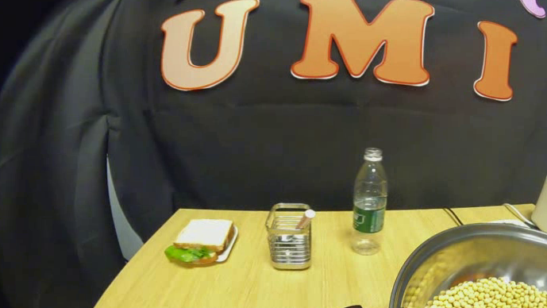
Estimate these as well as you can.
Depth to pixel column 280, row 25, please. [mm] 618mm, roughly.
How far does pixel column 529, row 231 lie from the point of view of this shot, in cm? Depth: 16cm.
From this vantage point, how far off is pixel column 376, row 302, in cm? Estimated at 30cm.
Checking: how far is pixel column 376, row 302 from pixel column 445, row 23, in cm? Estimated: 80cm.
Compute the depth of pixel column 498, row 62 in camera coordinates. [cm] It's about 48cm away.
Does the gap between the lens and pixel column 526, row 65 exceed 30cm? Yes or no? yes
